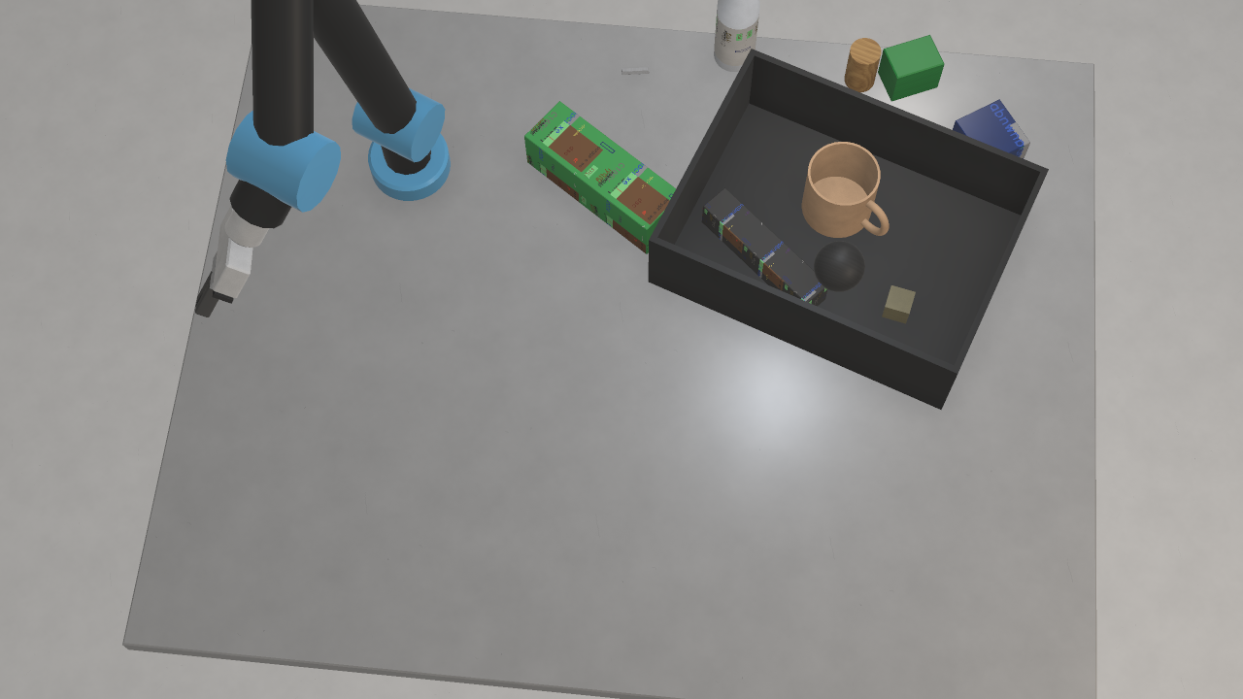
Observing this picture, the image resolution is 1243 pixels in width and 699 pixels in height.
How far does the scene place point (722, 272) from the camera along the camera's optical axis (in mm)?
2071

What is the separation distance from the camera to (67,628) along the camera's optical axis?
2701 mm

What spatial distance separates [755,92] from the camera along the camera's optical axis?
226.3 centimetres

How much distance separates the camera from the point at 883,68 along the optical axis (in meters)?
2.284

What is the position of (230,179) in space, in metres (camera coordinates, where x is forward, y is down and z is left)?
(2.261, -0.223, 0.511)

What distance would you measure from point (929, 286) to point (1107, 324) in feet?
2.661

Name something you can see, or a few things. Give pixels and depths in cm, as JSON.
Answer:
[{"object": "box", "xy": [598, 174], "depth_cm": 217.8}, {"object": "cylinder", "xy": [862, 64], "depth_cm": 223.8}]

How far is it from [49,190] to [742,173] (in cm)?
137.2

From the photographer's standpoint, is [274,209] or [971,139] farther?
[971,139]

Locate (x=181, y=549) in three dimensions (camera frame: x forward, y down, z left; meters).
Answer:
(2.068, 0.240, 0.527)

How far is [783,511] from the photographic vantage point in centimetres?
207.9

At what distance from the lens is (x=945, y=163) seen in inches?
86.63

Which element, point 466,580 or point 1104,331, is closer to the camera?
point 466,580

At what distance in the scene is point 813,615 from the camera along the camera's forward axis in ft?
6.660

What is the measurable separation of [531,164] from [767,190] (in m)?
0.310

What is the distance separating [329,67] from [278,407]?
19.26 inches

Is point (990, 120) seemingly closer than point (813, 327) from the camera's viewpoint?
No

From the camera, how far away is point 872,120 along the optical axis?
219.1 cm
